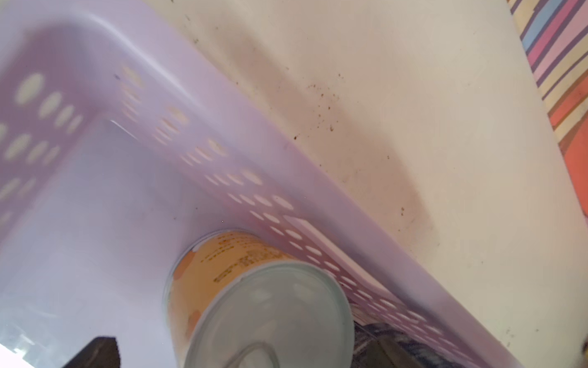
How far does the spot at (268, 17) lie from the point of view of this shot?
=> Its depth is about 0.166m.
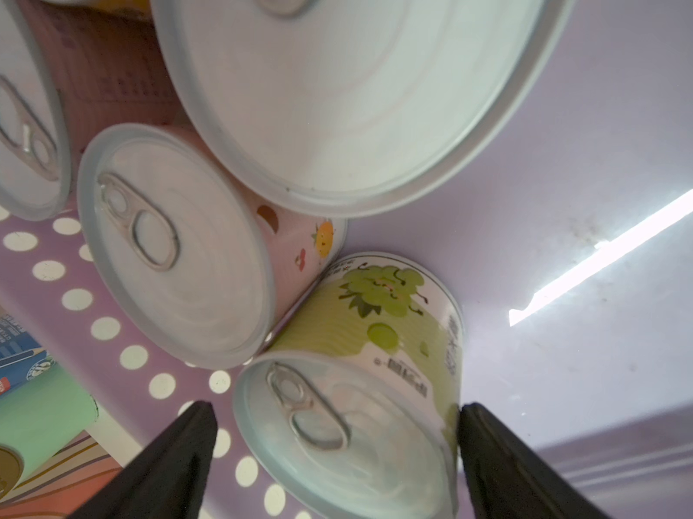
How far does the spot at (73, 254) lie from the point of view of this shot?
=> Its depth is about 0.109m.
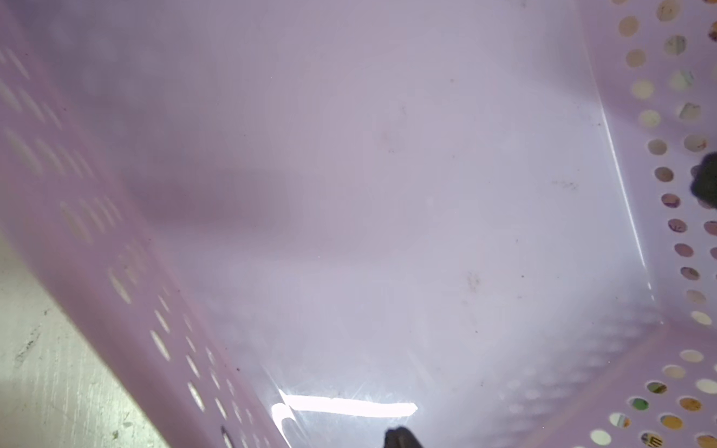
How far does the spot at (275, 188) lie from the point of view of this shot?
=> Its depth is about 0.140m.
